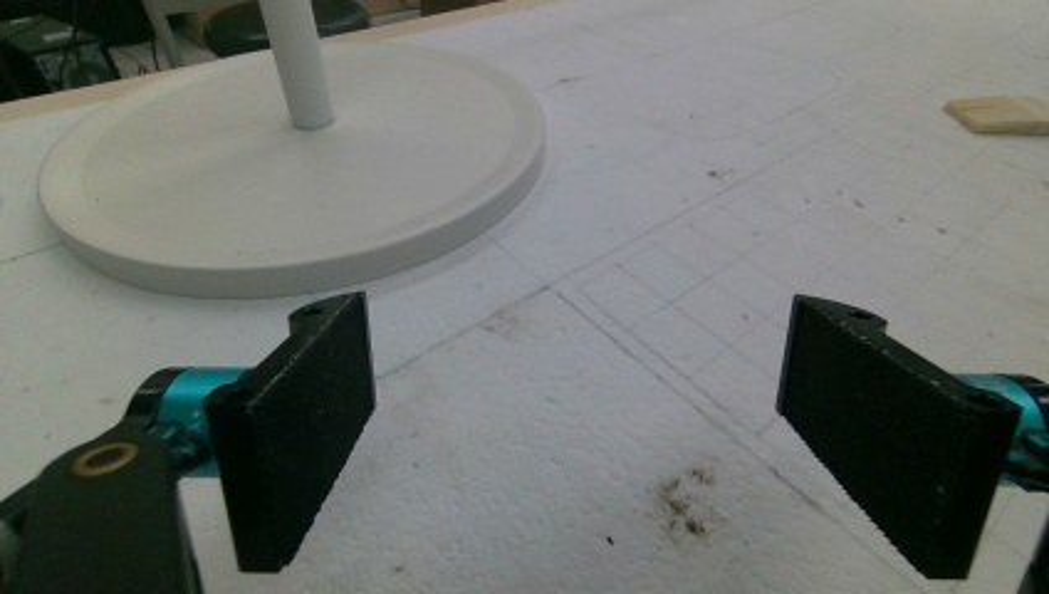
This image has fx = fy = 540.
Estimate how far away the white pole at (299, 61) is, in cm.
21.9
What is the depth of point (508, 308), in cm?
17.6
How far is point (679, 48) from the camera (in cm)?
35.6
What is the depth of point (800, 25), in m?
0.398
